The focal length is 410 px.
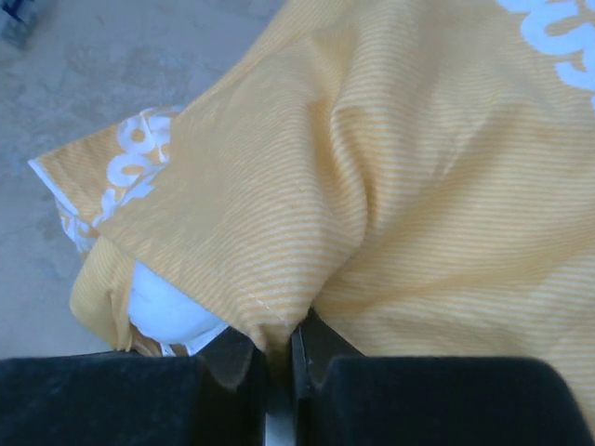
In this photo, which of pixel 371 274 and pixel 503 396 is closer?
pixel 503 396

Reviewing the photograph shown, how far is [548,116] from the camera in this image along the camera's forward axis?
0.494 feet

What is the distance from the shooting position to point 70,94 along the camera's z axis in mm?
392

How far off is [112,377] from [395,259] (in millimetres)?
126

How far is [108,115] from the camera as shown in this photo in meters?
0.380

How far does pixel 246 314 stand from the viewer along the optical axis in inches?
4.20

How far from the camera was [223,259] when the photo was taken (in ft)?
0.396

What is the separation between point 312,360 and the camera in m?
0.079

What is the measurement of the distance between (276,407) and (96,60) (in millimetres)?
404

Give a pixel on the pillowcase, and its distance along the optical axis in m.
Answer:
(459,205), 0.149 m

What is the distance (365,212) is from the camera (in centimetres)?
13.4

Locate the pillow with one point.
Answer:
[163, 308]

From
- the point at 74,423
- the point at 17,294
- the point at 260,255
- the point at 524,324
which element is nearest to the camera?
the point at 74,423

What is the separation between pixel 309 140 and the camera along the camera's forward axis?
0.137m

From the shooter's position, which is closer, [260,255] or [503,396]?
[503,396]

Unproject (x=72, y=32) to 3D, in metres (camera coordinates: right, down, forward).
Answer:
(-0.227, -0.193, 0.399)

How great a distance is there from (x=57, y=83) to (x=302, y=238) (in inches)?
15.67

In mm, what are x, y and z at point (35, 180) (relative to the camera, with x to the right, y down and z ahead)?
(-259, -42, 388)

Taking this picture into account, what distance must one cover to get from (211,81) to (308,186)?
0.279 m
